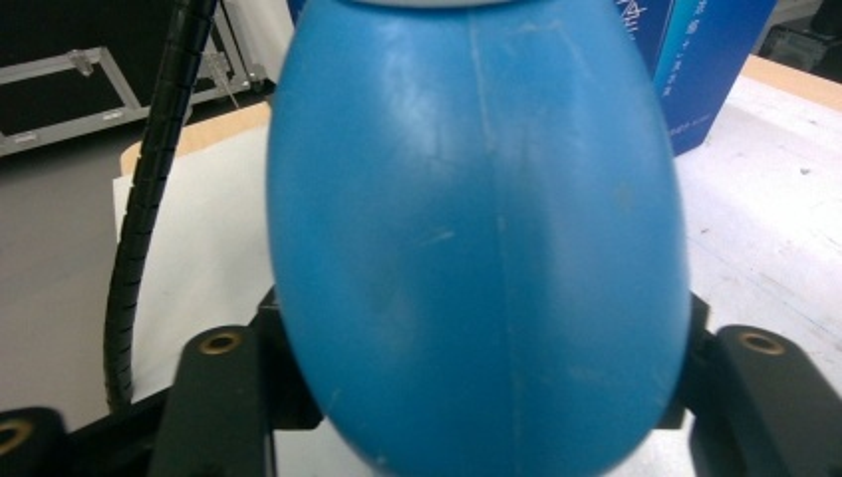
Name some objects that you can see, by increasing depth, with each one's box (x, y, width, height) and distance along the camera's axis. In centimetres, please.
1. blue box: [616, 0, 160, 155]; 23.0 cm
2. metal frame: [0, 4, 266, 153]; 146.3 cm

